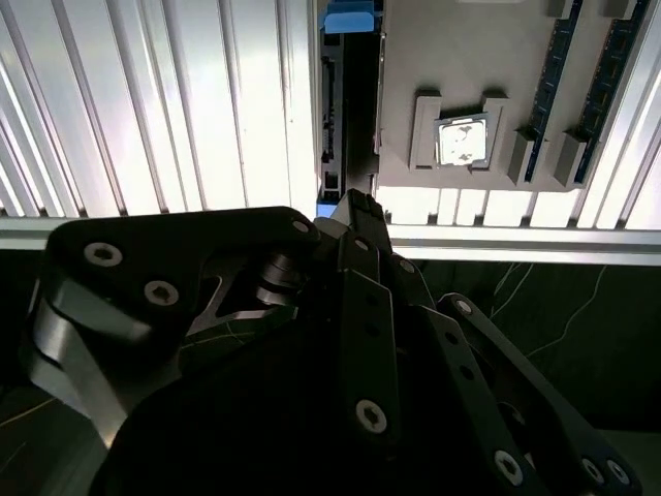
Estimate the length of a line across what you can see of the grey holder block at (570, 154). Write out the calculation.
Real span ≈ 3.6 cm
Opposite edges: (565, 186), (573, 136)
Span in the image = √((573 − 565)² + (186 − 136)²) = 51 px
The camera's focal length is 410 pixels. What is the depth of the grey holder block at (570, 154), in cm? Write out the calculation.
Distance from the camera = focal length × real span ÷ span in the image = 410 × 3.6 ÷ 51 = 28.9 cm
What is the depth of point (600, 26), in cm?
26.2
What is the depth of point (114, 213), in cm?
37.2
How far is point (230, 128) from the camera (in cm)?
32.3
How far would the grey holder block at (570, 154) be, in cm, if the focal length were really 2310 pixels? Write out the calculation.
Distance from the camera = focal length × real span ÷ span in the image = 2310 × 3.6 ÷ 51 = 163.1 cm
